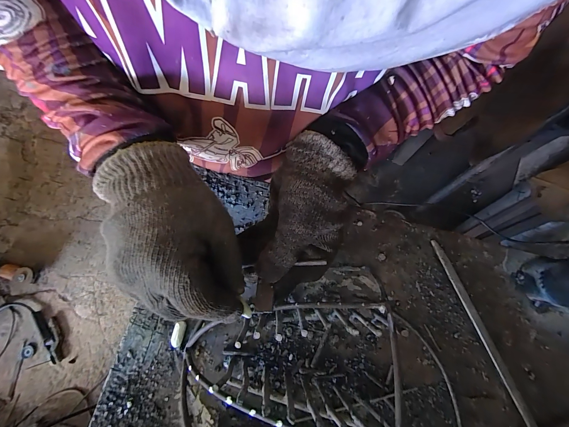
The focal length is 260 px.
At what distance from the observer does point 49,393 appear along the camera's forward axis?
1.03 meters

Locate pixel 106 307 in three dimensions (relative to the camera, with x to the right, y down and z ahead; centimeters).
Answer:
(-75.5, 39.9, 111.8)

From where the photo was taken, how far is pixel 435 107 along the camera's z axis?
0.846 feet

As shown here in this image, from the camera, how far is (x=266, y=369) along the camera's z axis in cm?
27.8

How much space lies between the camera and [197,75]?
0.728 ft

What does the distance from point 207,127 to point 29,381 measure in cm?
141.7

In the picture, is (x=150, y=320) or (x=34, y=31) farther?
(x=150, y=320)

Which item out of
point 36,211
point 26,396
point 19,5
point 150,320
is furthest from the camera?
point 36,211

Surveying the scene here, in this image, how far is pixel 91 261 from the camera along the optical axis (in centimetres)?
118.0

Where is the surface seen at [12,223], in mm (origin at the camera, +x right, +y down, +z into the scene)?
(-1271, 46, 1230)

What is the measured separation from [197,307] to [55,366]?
4.365 feet

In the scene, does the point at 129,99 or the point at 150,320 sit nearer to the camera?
the point at 129,99

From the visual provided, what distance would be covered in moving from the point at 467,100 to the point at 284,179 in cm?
20.0

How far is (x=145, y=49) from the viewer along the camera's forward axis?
7.66 inches

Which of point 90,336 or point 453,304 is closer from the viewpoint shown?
point 453,304

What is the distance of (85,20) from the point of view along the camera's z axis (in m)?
0.18

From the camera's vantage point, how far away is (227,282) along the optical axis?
0.20 metres

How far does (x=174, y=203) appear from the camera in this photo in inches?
7.06

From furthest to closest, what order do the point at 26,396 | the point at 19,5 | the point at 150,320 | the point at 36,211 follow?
the point at 36,211, the point at 26,396, the point at 150,320, the point at 19,5

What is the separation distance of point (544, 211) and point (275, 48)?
91.8cm

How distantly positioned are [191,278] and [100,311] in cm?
124.3

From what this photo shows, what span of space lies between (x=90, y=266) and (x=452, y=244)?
4.536 feet

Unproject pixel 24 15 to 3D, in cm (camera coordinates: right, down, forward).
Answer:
(-19.2, -14.6, 19.4)
